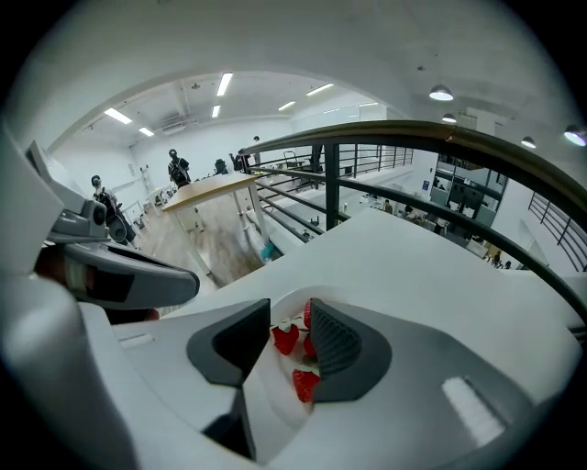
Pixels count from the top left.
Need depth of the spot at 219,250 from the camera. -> Maybe 1.601 m.
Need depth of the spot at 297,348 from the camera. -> Maybe 0.123 m.
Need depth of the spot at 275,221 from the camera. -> Maybe 1.769 m.
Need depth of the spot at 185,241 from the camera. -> Maybe 1.013 m.
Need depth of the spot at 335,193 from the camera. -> Maybe 0.646 m.
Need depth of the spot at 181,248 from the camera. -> Maybe 1.744 m.
